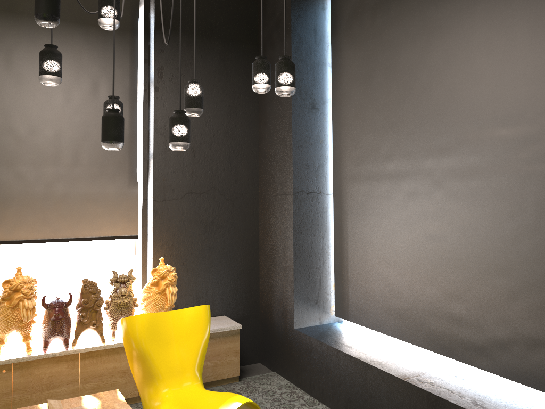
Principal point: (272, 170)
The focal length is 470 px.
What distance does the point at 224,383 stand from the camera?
4.24m

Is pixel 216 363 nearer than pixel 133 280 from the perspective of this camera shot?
No

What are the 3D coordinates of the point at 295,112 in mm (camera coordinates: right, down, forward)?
(215, -542, 4379)

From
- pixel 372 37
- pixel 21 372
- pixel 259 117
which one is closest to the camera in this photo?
pixel 21 372

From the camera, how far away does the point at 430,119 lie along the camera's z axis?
3.45 meters

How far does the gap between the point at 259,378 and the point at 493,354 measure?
221cm

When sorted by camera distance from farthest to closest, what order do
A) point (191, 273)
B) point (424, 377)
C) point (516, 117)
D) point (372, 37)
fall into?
point (191, 273)
point (372, 37)
point (424, 377)
point (516, 117)

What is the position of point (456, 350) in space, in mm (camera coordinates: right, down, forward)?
(1253, 1225, 3199)

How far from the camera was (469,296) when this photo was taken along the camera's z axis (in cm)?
312

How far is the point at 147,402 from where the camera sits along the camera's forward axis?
314 centimetres

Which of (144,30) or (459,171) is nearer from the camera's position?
(459,171)

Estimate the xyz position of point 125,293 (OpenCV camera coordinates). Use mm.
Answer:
(-1176, 981, 3762)

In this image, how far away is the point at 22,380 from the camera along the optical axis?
3.46 m

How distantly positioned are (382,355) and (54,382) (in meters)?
2.48

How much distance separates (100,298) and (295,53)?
2.73m

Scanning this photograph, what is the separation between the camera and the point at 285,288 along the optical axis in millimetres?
4400

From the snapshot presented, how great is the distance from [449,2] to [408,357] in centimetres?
258

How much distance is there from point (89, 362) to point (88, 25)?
296 centimetres

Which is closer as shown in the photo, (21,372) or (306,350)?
(21,372)

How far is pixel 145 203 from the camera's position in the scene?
4559 millimetres

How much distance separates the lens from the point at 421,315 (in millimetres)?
3482

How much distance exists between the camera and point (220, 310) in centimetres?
464

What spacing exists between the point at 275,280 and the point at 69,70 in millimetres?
2748
